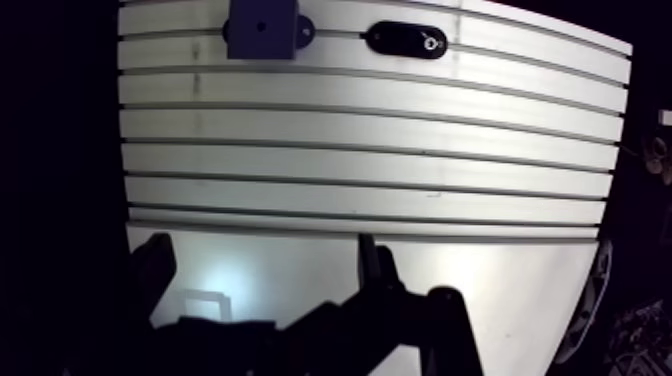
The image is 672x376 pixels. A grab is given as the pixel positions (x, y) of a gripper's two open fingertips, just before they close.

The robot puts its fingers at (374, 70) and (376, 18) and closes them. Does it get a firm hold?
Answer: No

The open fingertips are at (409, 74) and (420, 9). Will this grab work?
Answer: Yes

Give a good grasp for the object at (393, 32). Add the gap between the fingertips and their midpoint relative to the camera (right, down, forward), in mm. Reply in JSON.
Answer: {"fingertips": [[405, 66], [409, 15]], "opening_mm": 69, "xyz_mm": [97, -203, 458]}

